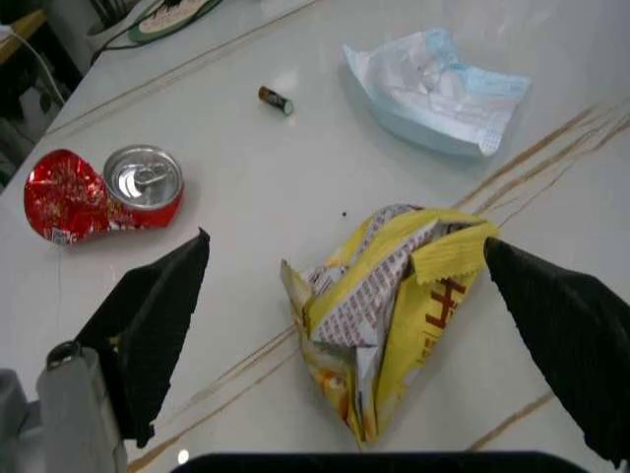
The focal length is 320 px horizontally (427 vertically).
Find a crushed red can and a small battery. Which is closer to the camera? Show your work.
Crushed red can: pixel (73, 204), depth ≈ 25.0 cm
Small battery: pixel (268, 96), depth ≈ 28.4 cm
Comparison: 25.0 < 28.4
Closer: crushed red can
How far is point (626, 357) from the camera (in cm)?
6.6
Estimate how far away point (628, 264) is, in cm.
13.8
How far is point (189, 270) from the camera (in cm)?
10.2
